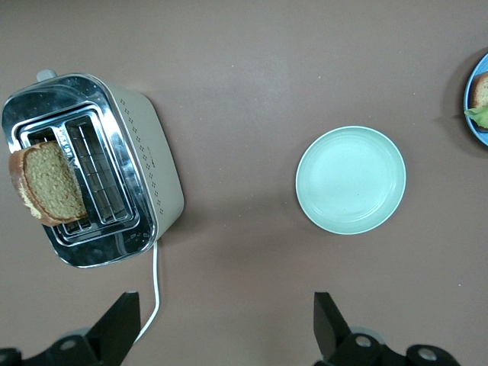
Horizontally, the gripper falls on this side of the toaster in the photo: right
to line up with the gripper, the pale green plate seen at <351, 180> should go in the frame to the left.
